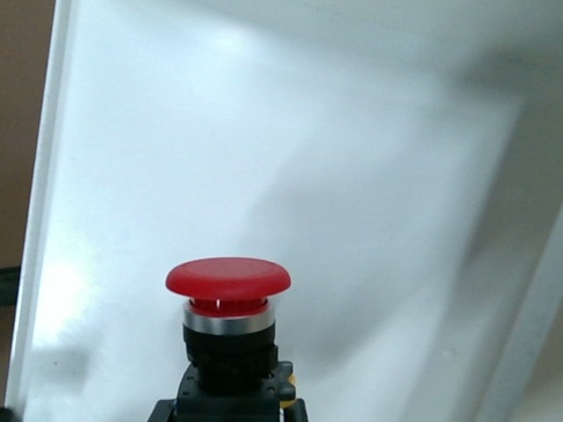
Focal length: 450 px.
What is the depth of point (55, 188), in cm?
25.5
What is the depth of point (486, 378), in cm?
27.0
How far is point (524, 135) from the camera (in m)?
0.236
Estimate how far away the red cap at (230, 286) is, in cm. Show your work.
True size ≈ 3.9 cm
Edges: (167, 286), (288, 286)
Size in the image = 288 - 167 = 121 px
Depth = focal length · true size / size in the image = 450 · 3.9 / 121 = 14.5 cm
